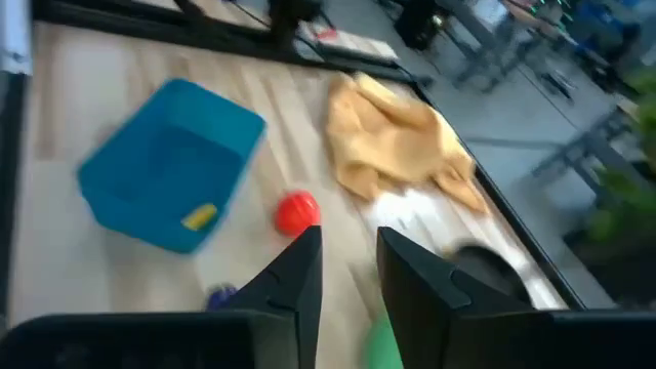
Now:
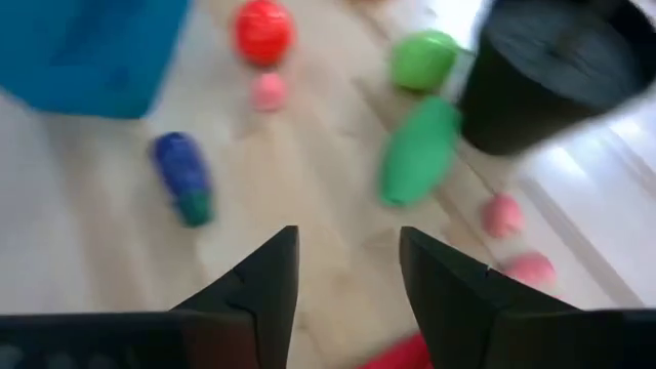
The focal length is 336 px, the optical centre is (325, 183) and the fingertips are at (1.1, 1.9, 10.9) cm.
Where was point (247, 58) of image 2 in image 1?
[281, 230]
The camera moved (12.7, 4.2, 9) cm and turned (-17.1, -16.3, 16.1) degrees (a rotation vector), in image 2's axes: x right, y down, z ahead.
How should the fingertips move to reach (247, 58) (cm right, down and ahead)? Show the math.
Match in image 1: (281, 230)
Lens distortion: small
Corrected for the turn = (281, 230) rotated by (17.1, 16.3, -16.1) degrees = (377, 126)
Disparity in x = 377 − 247 = 130 px
Pixels from centre = 377 − 325 = 52 px
Depth = (focal length × move right − pixels from centre × move ahead) ÷ disparity = (336 × 12.7 − 52 × 9) ÷ 130 = (4267.2 − 468) ÷ 130 = 3799.2 ÷ 130 = 29.2 cm
Right of the camera = (x − centre x) × depth ÷ focal length = (247 − 325) × 29.2 ÷ 336 = -6.8 cm
Down from the camera = (y − centre y) × depth ÷ focal length = (58 − 183) × 29.2 ÷ 336 = -10.9 cm
From the fingertips = (right, down, depth) − fingertips = (-6.8, -10.9, 29.2) − (1.1, 1.9, 10.9) = (-7.9, -12.8, 18.3) cm
Would closing now pinch that exact spot? no
